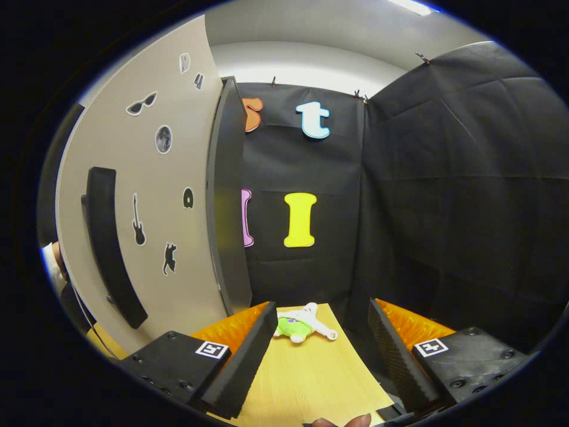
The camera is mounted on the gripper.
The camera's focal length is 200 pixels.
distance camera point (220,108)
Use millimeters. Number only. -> 392
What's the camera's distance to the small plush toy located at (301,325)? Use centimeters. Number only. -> 56.8
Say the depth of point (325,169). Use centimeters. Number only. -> 101.9
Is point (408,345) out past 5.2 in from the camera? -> No.
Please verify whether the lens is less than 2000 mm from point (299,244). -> Yes.
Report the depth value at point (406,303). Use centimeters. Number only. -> 64.3
